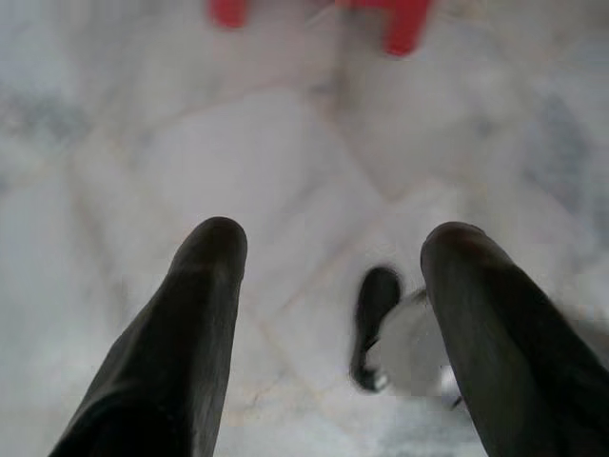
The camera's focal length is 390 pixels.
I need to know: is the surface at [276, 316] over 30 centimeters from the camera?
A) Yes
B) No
A) Yes
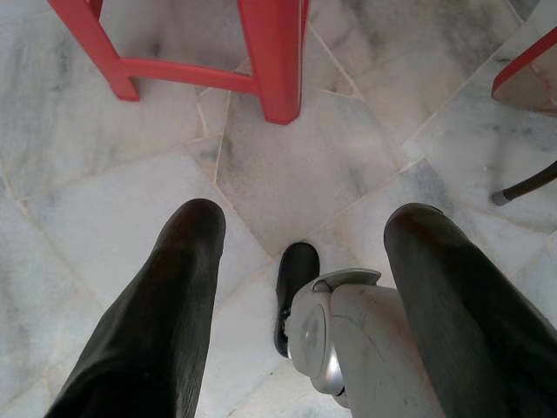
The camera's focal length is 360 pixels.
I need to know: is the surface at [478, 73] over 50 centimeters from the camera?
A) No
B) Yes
B) Yes
